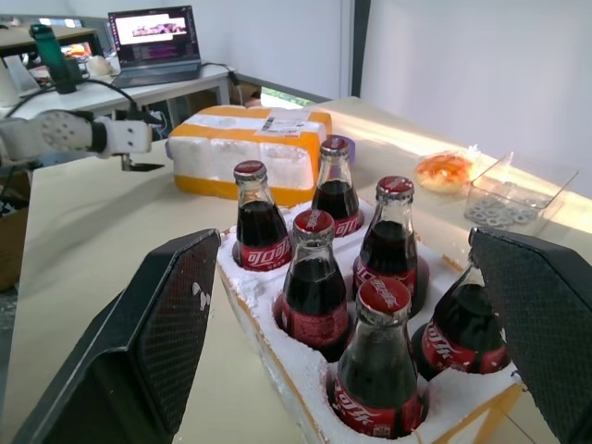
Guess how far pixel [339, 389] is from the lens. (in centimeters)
22 cm.
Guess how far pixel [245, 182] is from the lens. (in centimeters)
30 cm.
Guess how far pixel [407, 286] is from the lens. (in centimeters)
29 cm.
